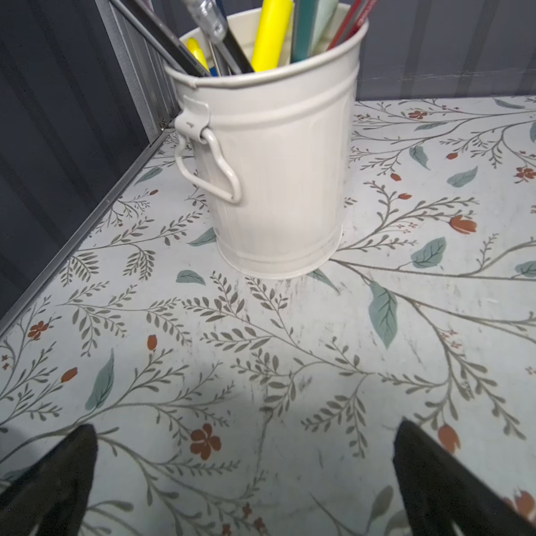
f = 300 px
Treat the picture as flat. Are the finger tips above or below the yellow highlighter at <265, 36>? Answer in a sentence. In the picture, the finger tips are below the yellow highlighter at <265, 36>.
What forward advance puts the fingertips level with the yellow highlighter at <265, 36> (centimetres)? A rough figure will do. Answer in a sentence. Looking down the gripper's axis, the fingertips are behind the yellow highlighter at <265, 36> by 13 centimetres.
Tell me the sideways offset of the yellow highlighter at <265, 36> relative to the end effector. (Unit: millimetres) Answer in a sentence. The lateral shift required before the jaws line up with the yellow highlighter at <265, 36> is 12 millimetres right.
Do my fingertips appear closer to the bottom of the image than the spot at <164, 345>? Yes.
